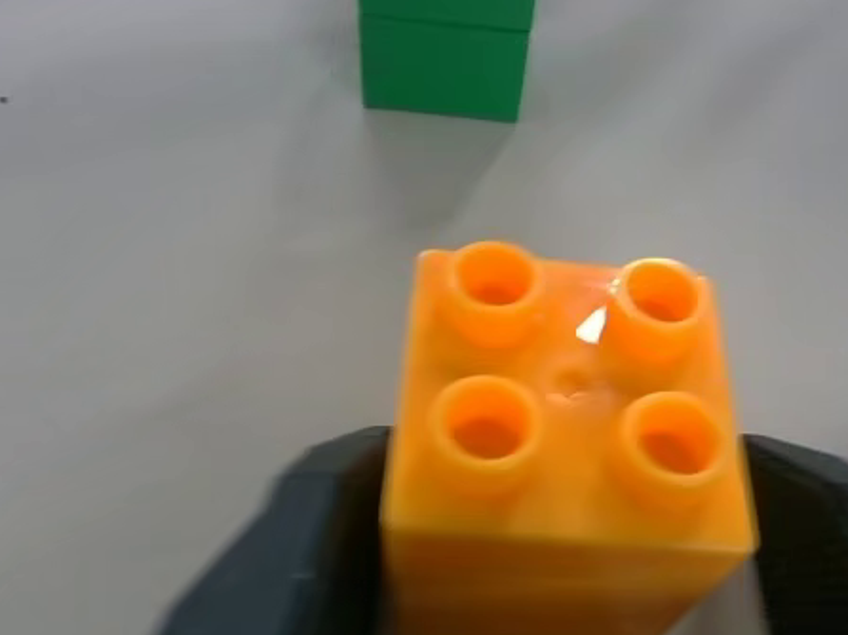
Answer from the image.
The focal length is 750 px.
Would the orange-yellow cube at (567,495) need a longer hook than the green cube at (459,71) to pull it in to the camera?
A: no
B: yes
A
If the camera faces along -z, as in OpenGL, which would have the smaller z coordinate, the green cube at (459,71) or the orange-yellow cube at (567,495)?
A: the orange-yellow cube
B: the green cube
B
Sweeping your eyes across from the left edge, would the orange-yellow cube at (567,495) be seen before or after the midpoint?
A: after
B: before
A
